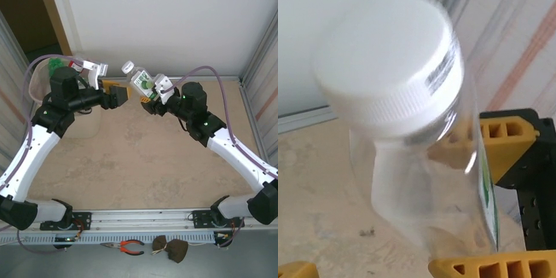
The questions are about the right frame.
**sideways + vertical offset from gripper axis to the cap seen at x=391, y=54
Options: 1.4 centimeters left, 5.7 centimeters up | 1.4 centimeters left, 5.7 centimeters down**
1.4 centimeters left, 5.7 centimeters up

**Checking: how far is the cap seen at x=391, y=54 from my camera right now?
Options: 3.2 centimeters | 8.2 centimeters | 5.1 centimeters | 13.0 centimeters**
8.2 centimeters

